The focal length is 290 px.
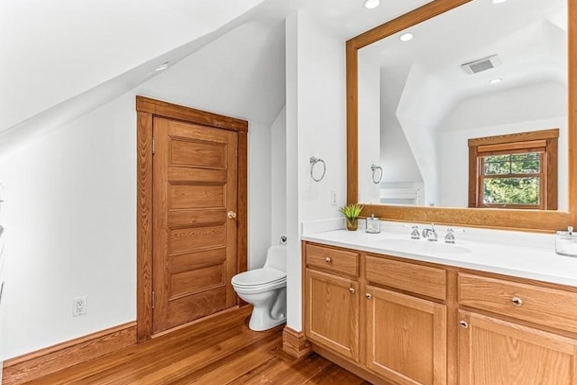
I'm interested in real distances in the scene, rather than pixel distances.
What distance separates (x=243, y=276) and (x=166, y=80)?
1.71 m

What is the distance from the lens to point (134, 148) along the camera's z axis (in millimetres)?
2209

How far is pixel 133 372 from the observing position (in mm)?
1847

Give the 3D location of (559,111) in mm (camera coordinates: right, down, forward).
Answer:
(1440, -432, 1515)

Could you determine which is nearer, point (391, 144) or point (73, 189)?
point (73, 189)

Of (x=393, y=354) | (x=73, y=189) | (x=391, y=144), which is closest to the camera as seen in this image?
(x=393, y=354)

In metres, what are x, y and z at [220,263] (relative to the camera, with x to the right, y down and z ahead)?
(-0.64, 0.67, 2.77)

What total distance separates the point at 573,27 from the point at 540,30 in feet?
0.50

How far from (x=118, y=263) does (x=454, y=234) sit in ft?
7.57

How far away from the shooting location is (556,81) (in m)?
1.53

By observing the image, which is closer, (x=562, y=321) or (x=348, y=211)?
(x=562, y=321)

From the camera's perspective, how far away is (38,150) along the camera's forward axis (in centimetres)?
178

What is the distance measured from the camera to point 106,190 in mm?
2069

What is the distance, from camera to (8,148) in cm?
145

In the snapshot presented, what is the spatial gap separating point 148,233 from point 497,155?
249 centimetres

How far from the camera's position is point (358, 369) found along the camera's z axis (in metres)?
1.78

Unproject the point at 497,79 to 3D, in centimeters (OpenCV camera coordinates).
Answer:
(128, -69, 176)

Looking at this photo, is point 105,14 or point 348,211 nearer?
point 105,14

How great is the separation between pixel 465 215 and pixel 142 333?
7.99ft

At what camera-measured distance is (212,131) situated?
8.85ft

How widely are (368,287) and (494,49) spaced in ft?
5.37

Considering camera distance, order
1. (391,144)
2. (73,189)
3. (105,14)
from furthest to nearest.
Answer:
(391,144), (73,189), (105,14)

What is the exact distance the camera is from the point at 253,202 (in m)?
3.03
